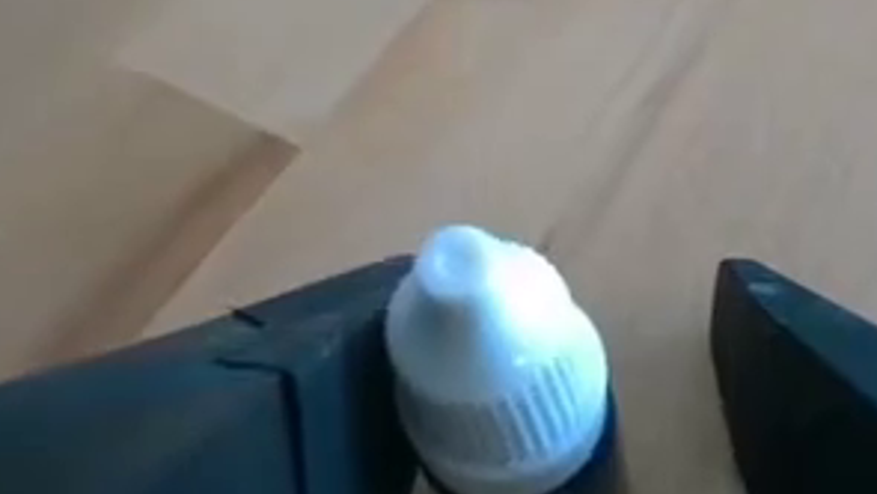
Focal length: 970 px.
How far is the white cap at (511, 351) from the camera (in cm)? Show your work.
Actual size ≈ 1.8 cm
Edge pixels: (398, 409), (584, 315)
Size in the image = sqrt((584 - 398)^2 + (409 - 315)^2) = 208 px
Depth = focal length * actual size / size in the image = 970 * 1.8 / 208 = 8.4 cm
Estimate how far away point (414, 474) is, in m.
0.093
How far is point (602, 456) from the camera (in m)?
0.085
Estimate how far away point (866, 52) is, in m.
0.118
